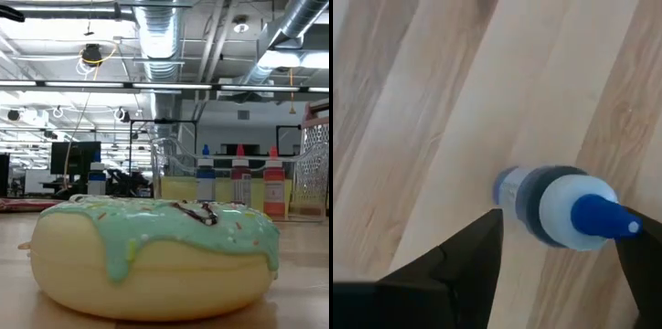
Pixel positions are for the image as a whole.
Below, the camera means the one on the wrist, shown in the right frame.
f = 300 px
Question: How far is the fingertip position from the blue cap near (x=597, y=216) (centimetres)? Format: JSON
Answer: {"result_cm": 2.4}

